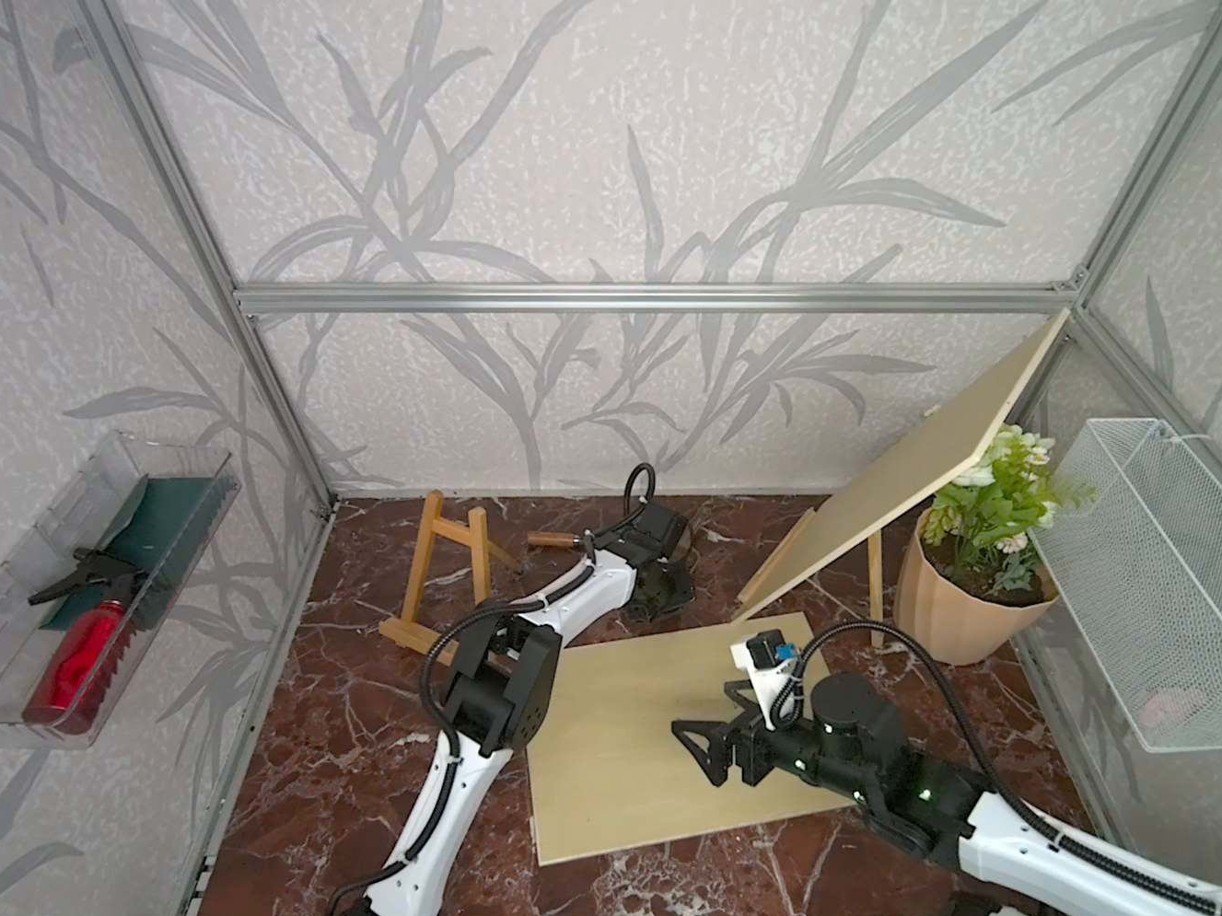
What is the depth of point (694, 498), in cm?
123.4
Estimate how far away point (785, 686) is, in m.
0.655
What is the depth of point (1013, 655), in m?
1.025
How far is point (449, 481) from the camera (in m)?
1.251
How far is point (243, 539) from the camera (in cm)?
103.1
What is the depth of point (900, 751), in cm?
59.2
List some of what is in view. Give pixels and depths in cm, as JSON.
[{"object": "beige ribbed flower pot", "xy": [958, 600], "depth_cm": 86.9}, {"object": "green white-flowered plant", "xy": [995, 514], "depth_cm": 84.0}]
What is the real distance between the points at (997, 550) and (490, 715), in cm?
72.2
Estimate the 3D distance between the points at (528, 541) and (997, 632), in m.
0.720
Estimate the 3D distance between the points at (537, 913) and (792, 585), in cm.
49.3
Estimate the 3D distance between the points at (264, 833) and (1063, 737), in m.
1.093
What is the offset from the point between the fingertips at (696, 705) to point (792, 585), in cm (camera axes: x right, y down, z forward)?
12.5, -13.1, 7.0
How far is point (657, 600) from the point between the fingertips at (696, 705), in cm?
21.4
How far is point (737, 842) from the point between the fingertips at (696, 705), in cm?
22.0
